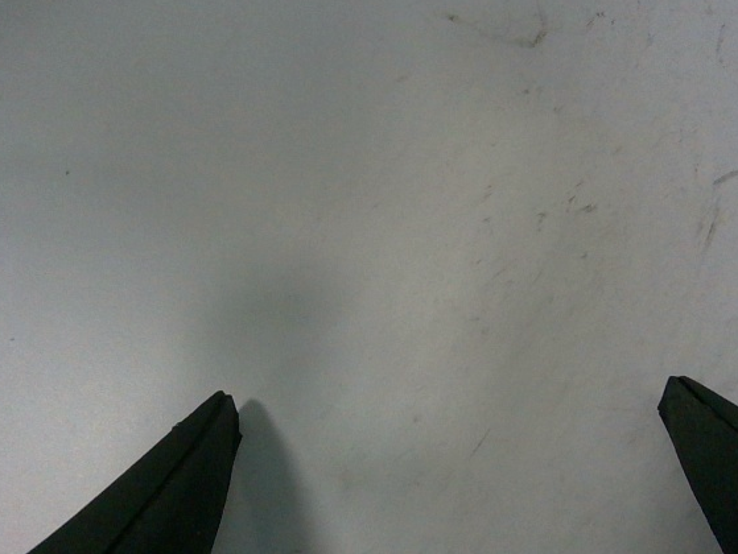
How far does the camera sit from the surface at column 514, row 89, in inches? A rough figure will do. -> 5 inches
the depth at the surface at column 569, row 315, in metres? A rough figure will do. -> 0.11 metres
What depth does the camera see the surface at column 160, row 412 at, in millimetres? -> 102 millimetres
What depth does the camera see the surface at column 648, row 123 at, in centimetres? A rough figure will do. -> 12 centimetres
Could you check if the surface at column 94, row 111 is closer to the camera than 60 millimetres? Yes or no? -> no
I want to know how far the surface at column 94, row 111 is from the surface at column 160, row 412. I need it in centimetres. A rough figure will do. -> 7 centimetres
